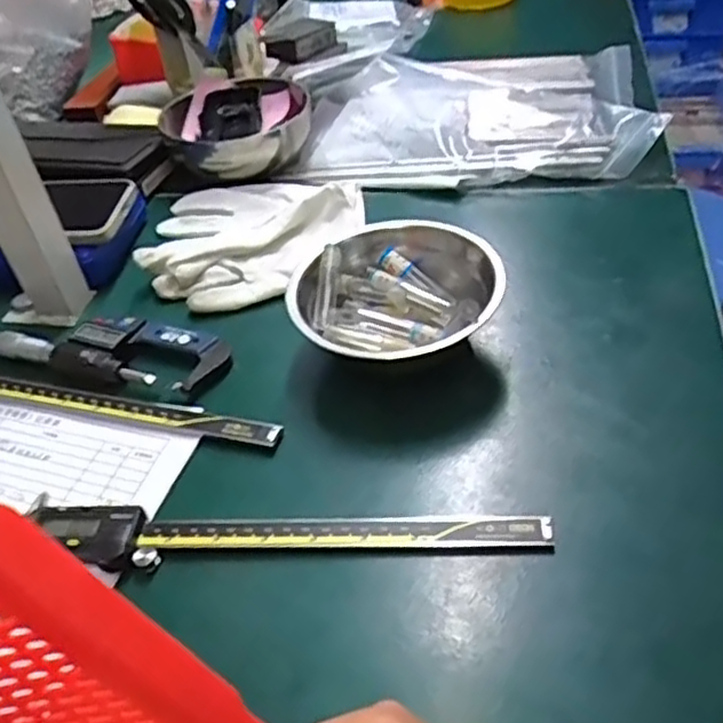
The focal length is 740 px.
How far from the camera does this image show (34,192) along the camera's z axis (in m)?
0.488

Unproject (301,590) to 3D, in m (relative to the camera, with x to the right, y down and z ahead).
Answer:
(-0.029, 0.111, 0.359)

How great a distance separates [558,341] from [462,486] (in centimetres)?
12.9

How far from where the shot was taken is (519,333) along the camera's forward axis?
1.559 ft

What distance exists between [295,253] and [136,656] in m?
0.364

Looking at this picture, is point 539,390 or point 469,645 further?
point 539,390

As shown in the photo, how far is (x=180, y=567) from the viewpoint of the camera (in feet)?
1.237

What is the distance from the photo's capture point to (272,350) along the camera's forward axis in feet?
1.619

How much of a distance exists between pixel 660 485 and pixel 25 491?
34.8 cm

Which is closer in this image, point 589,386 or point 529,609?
point 529,609

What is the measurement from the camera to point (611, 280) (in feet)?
1.666

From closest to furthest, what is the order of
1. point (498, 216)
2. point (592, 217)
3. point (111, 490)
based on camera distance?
1. point (111, 490)
2. point (592, 217)
3. point (498, 216)

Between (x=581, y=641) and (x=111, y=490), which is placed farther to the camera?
(x=111, y=490)

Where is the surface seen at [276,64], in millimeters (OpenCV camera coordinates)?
(-95, -332, 828)

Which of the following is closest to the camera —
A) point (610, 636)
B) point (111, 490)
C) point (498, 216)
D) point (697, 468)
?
point (610, 636)

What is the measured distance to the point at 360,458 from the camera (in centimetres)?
41.1

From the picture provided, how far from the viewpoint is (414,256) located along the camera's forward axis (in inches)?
19.94

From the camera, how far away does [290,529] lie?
38.0 cm

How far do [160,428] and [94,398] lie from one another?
0.184 feet

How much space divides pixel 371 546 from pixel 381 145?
1.324 ft

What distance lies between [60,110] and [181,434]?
1.774 feet

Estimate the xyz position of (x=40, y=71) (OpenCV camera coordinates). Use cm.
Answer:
(-34.9, -31.6, 80.5)

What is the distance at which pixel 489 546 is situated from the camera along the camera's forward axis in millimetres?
358
